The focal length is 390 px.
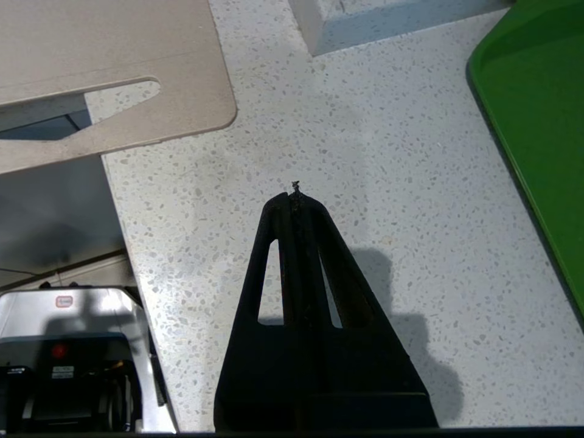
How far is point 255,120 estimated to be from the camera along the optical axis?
291mm

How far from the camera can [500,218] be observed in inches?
12.31

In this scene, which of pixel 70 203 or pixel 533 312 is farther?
pixel 70 203

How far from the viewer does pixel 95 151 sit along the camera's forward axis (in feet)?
0.86

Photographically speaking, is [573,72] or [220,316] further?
[573,72]

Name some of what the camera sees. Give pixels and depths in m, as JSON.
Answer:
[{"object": "green tray", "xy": [572, 151], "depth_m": 0.339}]

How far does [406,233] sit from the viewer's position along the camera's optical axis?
295 millimetres

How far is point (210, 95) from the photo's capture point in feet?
0.93

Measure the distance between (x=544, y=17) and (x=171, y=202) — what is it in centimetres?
33.4

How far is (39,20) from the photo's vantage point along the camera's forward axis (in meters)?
0.27

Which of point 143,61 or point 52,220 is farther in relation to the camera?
point 52,220

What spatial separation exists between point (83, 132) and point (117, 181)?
0.138ft

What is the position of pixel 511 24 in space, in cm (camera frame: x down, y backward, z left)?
(-15.6, -33.1, -17.5)

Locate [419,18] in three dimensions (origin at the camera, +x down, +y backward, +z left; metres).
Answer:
(-0.158, -0.319, -0.099)

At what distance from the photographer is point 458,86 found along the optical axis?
33.3 centimetres

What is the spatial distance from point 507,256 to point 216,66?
10.17 inches

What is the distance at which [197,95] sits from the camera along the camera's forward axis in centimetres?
28.3

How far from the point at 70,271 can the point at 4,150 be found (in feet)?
3.08
